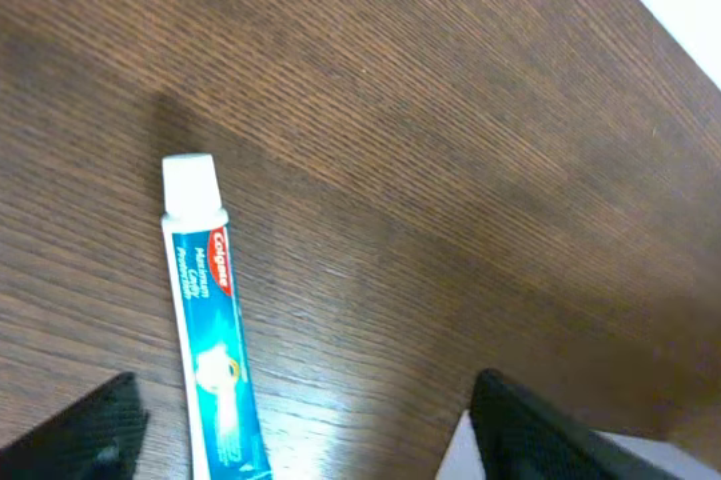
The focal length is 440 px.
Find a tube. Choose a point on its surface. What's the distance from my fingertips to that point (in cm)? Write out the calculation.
Where the fingertips would meet: at (308, 394), depth ≈ 9.5 cm
Tube: at (204, 314), depth ≈ 15.3 cm
Forward = object depth - fingertip depth = 15.3 - 9.5 = 5.8 cm
Right of the fingertips ≈ -3.7 cm
Down from the fingertips ≈ -0.8 cm
Total distance = √(forward² + right² + down²) = √(5.8² + (-3.7)² + (-0.8)²) = 6.9 cm
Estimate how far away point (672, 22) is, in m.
0.218
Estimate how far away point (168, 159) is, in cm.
14.5
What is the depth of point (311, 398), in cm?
19.4
